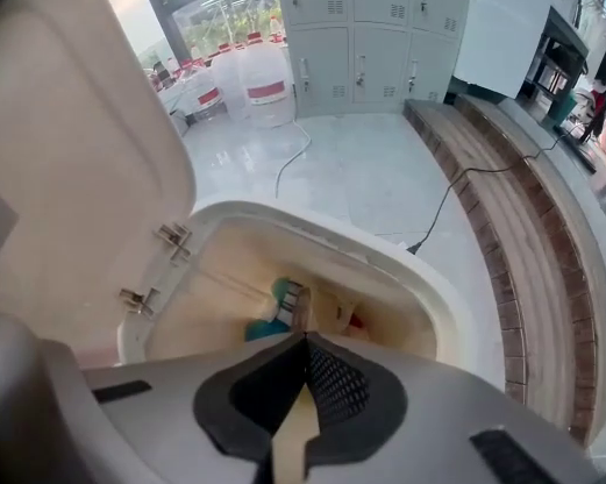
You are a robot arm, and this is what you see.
Depth estimate for the spot at pixel x=271, y=178, please. I need it in cm. Format: JSON
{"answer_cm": 73}
If I'm looking through this camera, how far away is the spot at pixel x=382, y=228? I need it in cm. Format: JSON
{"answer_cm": 55}
depth from camera for the spot at pixel x=299, y=179
I need it in cm. Format: JSON
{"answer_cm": 70}
what is distance between the spot at pixel x=401, y=156 and the spot at pixel x=246, y=168
I need it in cm. Format: JSON
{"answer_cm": 73}
How far apart, point to point, are the spot at pixel x=354, y=169 and the spot at pixel x=382, y=228? I need it in cm. Format: JSON
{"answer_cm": 30}
